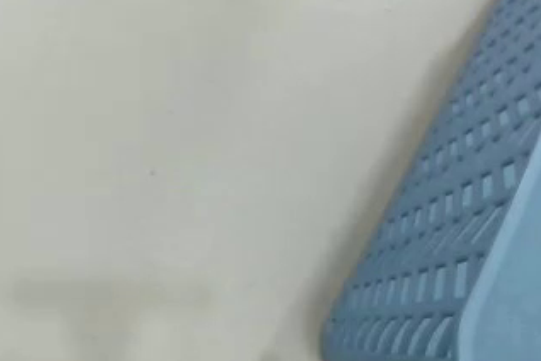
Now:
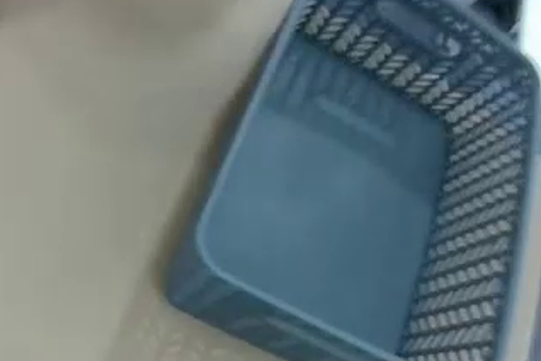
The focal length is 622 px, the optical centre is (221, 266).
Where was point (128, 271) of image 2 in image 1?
[264, 303]
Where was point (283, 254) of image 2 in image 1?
[504, 306]
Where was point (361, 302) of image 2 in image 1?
out of view
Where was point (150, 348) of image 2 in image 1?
out of view
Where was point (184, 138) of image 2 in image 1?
[385, 91]
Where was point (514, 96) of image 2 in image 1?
out of view
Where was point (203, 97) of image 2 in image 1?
[419, 31]
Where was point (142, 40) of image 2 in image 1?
out of view
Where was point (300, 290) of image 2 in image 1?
out of view
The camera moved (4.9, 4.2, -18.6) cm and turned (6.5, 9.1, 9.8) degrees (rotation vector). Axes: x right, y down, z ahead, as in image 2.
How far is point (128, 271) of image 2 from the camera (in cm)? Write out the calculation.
In image 1: (264, 303)
Lens distortion: small
Without the rotation = (264, 303) rotated by (-6.5, -9.1, -9.8) degrees = (177, 375)
Parallax in y = 375 - 271 = 104 px
Pixels from centre = 375 - 266 = 109 px
Depth = (focal length * move down - pixels from centre * move ahead) / parallax = (622 * 4.2 - 109 * (-18.6)) / 104 = (2612.4 - (-2027.4)) / 104 = 4639.8 / 104 = 44.6 cm
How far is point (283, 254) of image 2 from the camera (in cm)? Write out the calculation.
In image 1: (504, 306)
Lens distortion: too large to triangulate
Estimated depth ~ 48.7 cm
